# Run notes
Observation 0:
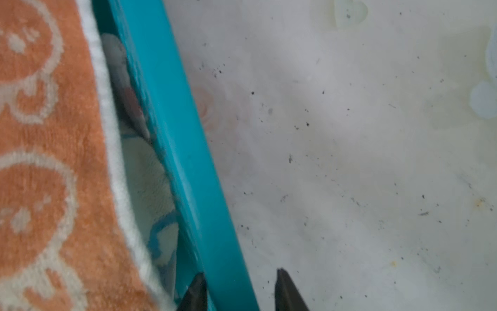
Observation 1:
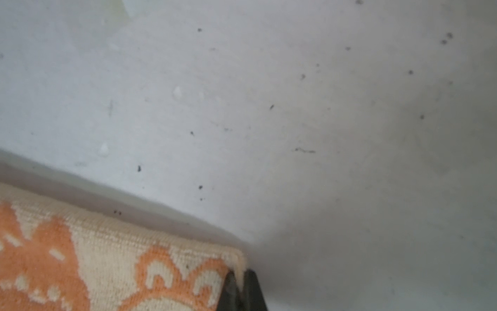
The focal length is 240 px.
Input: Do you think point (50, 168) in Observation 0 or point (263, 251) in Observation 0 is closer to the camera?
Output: Pretty sure it's point (50, 168) in Observation 0.
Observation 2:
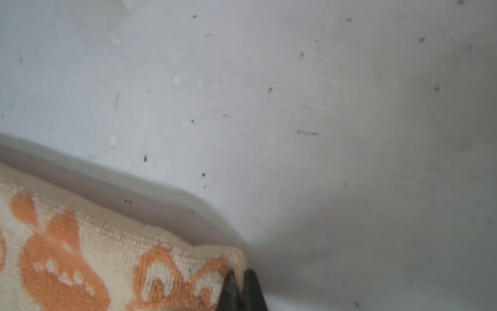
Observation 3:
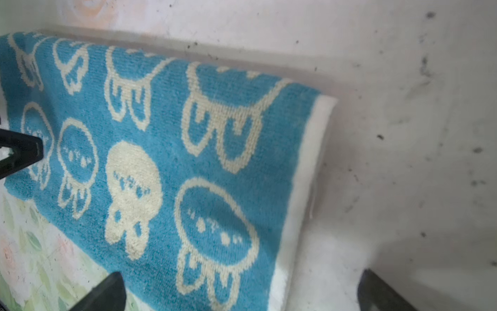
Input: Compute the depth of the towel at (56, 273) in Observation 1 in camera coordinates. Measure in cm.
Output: 9.8cm from the camera.
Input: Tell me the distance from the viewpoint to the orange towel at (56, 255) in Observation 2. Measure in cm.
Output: Roughly 10.6cm.
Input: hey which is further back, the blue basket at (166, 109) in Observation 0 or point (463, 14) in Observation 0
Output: That would be point (463, 14) in Observation 0.
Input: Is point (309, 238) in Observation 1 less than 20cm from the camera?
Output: yes
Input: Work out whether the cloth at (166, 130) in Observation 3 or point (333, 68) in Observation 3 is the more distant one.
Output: The cloth at (166, 130) in Observation 3 is the more distant one.
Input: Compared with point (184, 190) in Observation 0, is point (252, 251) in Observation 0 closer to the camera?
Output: no
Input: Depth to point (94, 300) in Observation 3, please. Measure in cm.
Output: Estimated at 7.5cm.
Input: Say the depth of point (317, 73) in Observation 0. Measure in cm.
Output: 19.9cm, roughly.
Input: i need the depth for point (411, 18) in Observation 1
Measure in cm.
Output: Estimated at 8.0cm.
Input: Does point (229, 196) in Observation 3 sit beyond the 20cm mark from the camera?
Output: no
